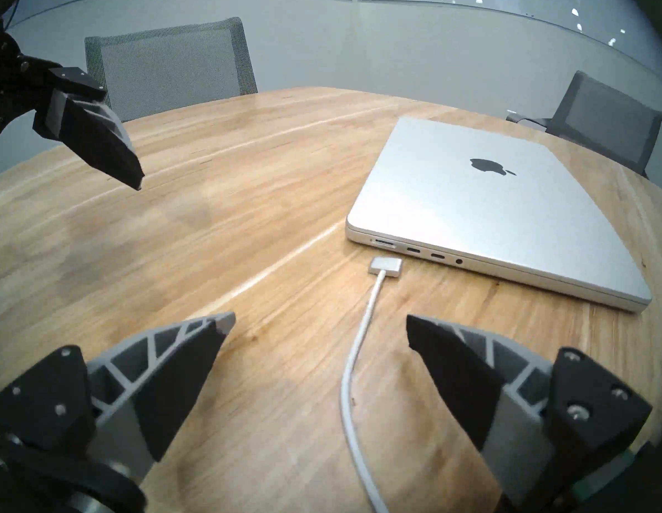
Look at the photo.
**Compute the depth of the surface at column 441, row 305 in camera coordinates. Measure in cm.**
The depth is 14.6 cm.

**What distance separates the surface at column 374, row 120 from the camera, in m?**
The camera is 0.430 m from the surface at column 374, row 120.

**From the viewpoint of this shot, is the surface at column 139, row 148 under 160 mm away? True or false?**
False

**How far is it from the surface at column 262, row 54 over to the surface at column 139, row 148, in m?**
roughly 1.865 m

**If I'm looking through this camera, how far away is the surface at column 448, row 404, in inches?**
Approximately 3.3 in.

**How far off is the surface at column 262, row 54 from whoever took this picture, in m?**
Depth: 1.665 m.

